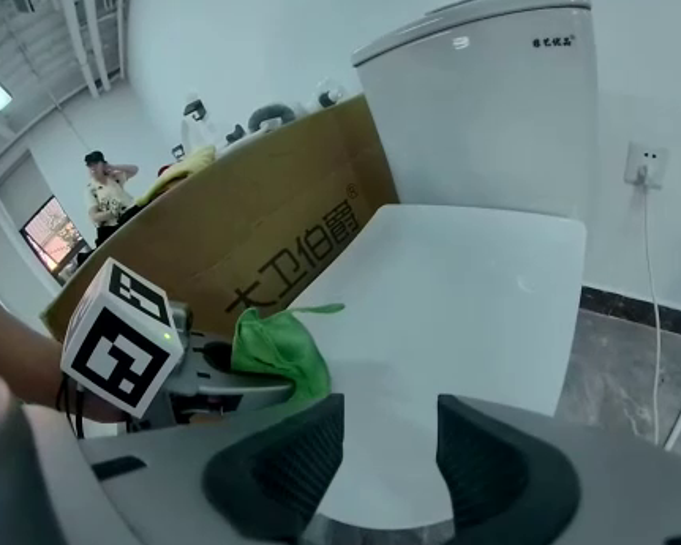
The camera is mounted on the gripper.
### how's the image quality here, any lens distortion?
Yes, it's a wide-angle view with visible distortion and a slightly soft, cool-toned look.

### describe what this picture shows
A gripper holds a green cloth over a white surface, with a marker cube beside it, a large cardboard box and white appliance behind, and a person in the background.

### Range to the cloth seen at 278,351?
The camera is 21.2 centimetres from the cloth seen at 278,351.

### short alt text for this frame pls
Gripper holding green cloth over white surface

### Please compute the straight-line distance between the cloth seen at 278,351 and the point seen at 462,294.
Somewhere around 20.8 centimetres.

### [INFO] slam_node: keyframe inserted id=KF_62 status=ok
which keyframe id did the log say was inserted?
KF_62

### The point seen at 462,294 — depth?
Somewhere near 25.4 centimetres.

